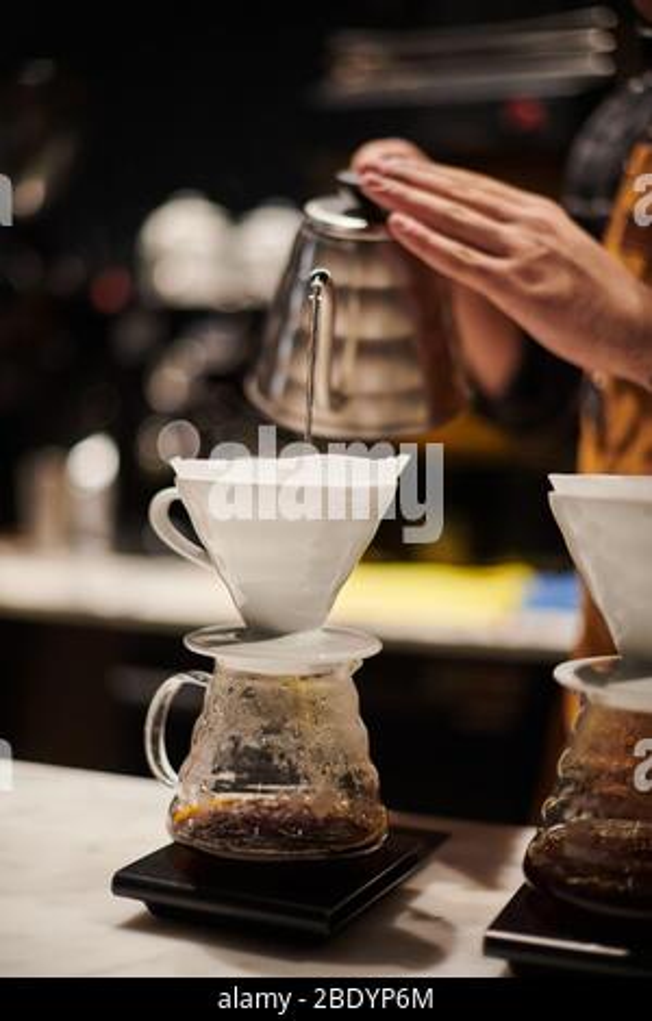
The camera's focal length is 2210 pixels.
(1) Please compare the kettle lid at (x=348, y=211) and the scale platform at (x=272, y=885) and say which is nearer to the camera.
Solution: scale platform
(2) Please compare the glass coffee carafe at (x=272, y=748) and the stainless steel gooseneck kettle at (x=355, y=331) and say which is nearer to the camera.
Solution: glass coffee carafe
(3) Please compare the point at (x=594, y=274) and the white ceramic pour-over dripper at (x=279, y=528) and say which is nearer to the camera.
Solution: white ceramic pour-over dripper at (x=279, y=528)
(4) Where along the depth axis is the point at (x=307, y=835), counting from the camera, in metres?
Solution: 1.214
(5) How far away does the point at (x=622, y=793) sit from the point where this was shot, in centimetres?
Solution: 115.3
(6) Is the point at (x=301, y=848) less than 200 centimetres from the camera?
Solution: yes
